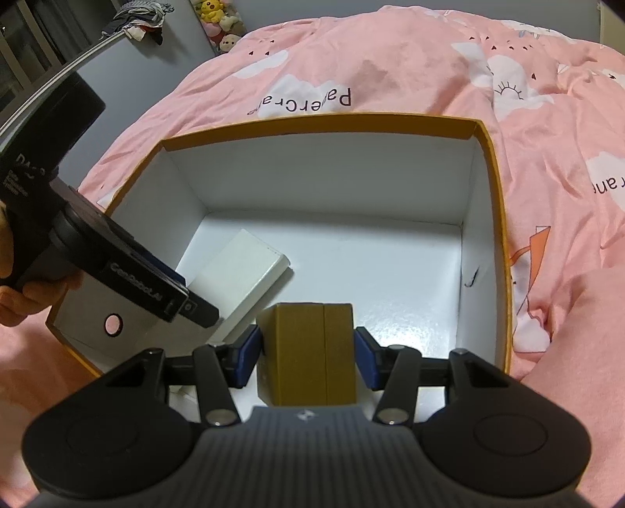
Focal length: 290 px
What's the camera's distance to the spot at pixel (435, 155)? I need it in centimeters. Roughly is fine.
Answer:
Its depth is about 19 centimeters.
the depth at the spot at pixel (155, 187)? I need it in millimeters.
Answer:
Approximately 266 millimeters.
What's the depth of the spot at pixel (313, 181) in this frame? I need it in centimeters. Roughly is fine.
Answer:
I'd say 25 centimeters.
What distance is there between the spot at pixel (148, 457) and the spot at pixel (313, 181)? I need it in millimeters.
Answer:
~242 millimeters
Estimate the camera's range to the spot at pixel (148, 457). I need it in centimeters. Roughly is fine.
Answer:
Looks like 4 centimeters.
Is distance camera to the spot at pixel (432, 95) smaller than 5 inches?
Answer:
No.
